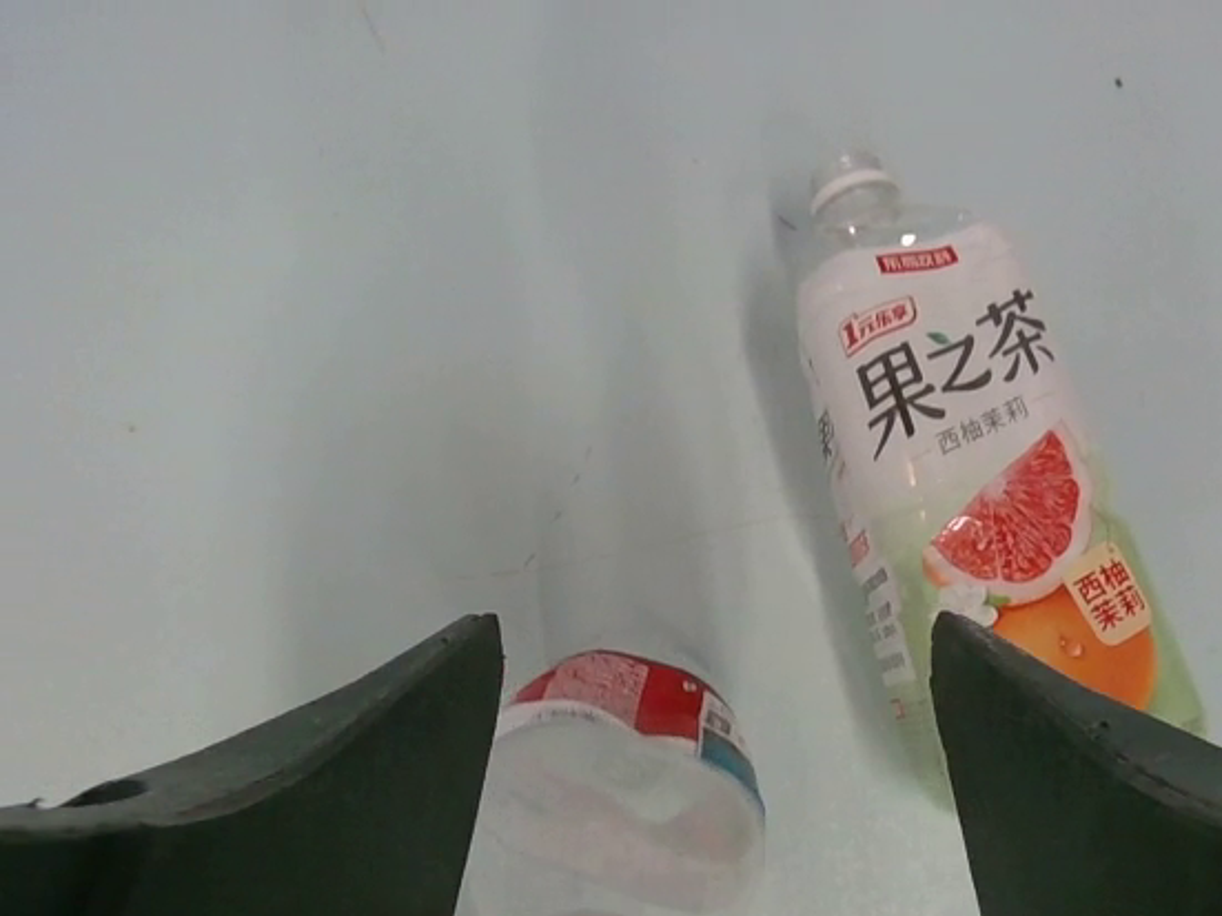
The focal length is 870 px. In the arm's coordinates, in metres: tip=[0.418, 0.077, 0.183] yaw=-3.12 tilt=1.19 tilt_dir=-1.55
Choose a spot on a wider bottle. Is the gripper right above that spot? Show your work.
Wider bottle: pixel (963, 464)
Spot straight below the gripper: (720, 725)
Gap right in the picture ≈ 0.069 m
Gap up in the picture ≈ 0.065 m
Picture right, in the arm's axes = (cos(yaw), sin(yaw)) = (cos(-3.12), sin(-3.12)) = (-1.000, -0.022)
Picture up, in the arm's axes = (-sin(yaw), cos(yaw)) = (0.022, -1.000)
Move = gap right · picture right + gap up · picture up = 0.069 · (-1.000, -0.022) + 0.065 · (0.022, -1.000) = (-0.068, -0.067) m
New position = tip + move = (0.418, 0.077) + (-0.068, -0.067) = (0.350, 0.010) m
Distance to move = √((-0.068)² + (-0.067)²) = 0.095 m
Lined up (within 0.02 m)? 0.095 ≥ 0.02, so no
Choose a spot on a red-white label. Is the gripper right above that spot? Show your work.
Red-white label: pixel (890, 316)
Spot straight below the gripper: (720, 725)
Gap right in the picture ≈ 0.051 m
Gap up in the picture ≈ 0.112 m
Picture right, in the arm's axes = (cos(yaw), sin(yaw)) = (cos(-3.12), sin(-3.12)) = (-1.000, -0.022)
Picture up, in the arm's axes = (-sin(yaw), cos(yaw)) = (0.022, -1.000)
Move = gap right · picture right + gap up · picture up = 0.051 · (-1.000, -0.022) + 0.112 · (0.022, -1.000) = (-0.049, -0.113) m
New position = tip + move = (0.418, 0.077) + (-0.049, -0.113) = (0.369, -0.036) m
Distance to move = √((-0.049)² + (-0.113)²) = 0.123 m
Lined up (within 0.02 m)? 0.123 ≥ 0.02, so no
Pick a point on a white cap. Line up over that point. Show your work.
White cap: pixel (854, 167)
Spot straight below the gripper: (720, 725)
Gap right in the picture ≈ 0.048 m
Gap up in the picture ≈ 0.185 m
Picture right, in the arm's axes = (cos(yaw), sin(yaw)) = (cos(-3.12), sin(-3.12)) = (-1.000, -0.022)
Picture up, in the arm's axes = (-sin(yaw), cos(yaw)) = (0.022, -1.000)
Move = gap right · picture right + gap up · picture up = 0.048 · (-1.000, -0.022) + 0.185 · (0.022, -1.000) = (-0.044, -0.186) m
New position = tip + move = (0.418, 0.077) + (-0.044, -0.186) = (0.374, -0.109) m
Distance to move = √((-0.044)² + (-0.186)²) = 0.191 m
Lined up before the move (within 0.02 m)? 0.191 ≥ 0.02, so no
